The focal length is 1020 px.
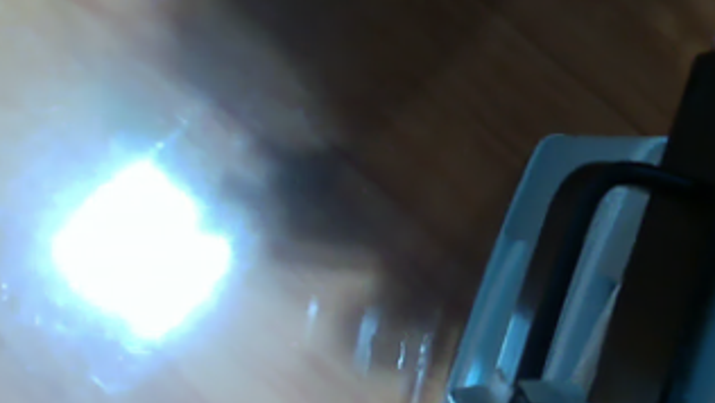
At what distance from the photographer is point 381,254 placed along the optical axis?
0.390 metres

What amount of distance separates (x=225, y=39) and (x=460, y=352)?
0.482 feet

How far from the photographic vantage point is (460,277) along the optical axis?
39.5 cm

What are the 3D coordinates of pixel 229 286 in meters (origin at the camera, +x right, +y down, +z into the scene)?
(-0.048, 0.032, 0.383)

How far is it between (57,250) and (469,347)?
156 millimetres

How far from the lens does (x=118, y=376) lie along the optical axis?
0.381 meters

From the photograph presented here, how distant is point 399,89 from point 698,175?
17.1 cm

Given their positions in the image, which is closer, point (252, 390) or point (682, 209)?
point (682, 209)

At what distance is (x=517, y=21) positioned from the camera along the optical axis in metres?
0.390

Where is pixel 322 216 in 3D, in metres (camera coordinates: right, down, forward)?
(-0.013, 0.006, 0.386)

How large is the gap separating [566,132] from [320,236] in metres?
0.103

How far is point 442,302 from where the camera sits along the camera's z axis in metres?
0.394

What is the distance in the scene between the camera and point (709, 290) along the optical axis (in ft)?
0.724

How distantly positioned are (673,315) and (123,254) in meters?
0.218

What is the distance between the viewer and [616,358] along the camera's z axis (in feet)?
0.796

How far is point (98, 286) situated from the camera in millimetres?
377

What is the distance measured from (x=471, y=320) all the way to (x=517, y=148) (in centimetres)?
6.8

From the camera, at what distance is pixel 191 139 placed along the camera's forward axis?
14.88 inches

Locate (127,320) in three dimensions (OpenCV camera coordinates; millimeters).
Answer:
(-85, 44, 380)

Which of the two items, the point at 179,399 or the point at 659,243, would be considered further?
the point at 179,399

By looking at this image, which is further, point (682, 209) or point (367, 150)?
point (367, 150)
